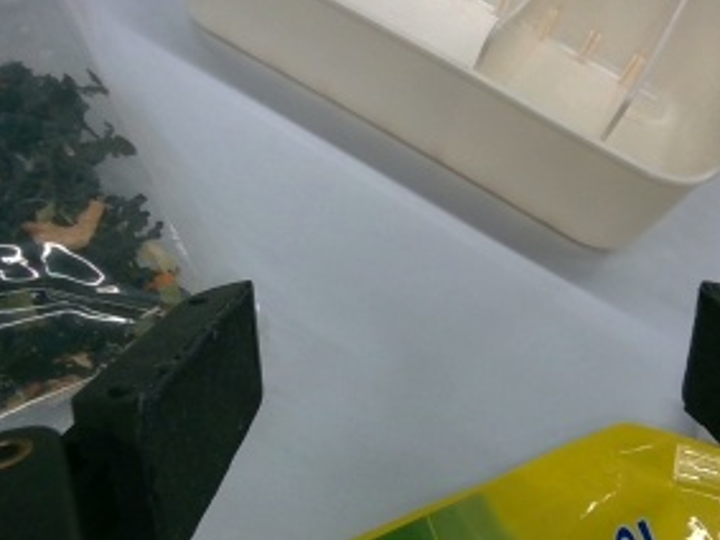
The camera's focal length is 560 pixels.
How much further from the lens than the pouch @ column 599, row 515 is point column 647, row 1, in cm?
10.7
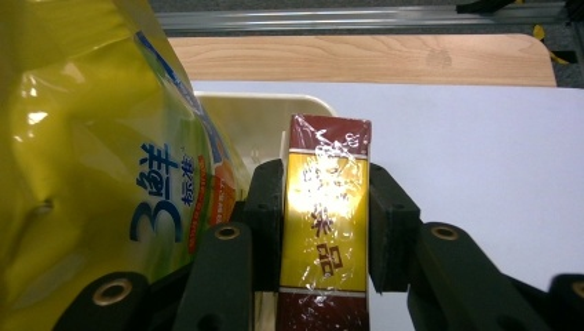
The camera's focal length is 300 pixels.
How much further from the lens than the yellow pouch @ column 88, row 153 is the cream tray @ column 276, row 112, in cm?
11.9
